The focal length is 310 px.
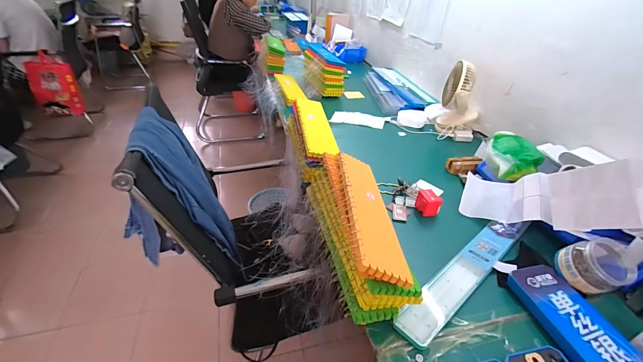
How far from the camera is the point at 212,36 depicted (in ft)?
8.380

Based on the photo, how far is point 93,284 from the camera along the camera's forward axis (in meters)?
1.441

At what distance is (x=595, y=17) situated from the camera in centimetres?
73.5

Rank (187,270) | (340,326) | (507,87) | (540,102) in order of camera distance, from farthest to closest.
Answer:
(187,270) > (340,326) > (507,87) > (540,102)

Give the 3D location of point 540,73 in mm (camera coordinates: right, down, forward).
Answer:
(598, -293, 853)

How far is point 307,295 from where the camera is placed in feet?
2.106

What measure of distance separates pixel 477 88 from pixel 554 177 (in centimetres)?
57.3

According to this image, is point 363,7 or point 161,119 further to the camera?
point 363,7

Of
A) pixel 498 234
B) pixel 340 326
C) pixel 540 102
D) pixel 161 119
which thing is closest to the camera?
pixel 498 234

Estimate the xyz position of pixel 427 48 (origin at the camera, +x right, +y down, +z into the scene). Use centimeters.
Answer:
(46.0, -57.7, 136.0)

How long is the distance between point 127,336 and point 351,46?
6.356ft

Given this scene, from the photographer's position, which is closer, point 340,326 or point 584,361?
point 584,361

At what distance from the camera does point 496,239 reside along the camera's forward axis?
617 mm

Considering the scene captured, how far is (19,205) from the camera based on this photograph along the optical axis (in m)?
1.763

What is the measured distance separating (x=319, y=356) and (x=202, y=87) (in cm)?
229.7

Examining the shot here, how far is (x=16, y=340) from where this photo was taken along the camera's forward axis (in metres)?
1.222

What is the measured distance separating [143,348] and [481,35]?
1684mm

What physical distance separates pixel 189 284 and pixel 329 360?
70.0cm

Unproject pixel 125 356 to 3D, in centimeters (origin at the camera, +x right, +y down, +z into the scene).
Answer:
(-74.8, 66.8, 119.1)

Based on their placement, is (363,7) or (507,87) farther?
(363,7)

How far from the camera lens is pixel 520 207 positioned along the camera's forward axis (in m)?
0.656

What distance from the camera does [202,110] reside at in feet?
9.000

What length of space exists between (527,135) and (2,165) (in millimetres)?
2322
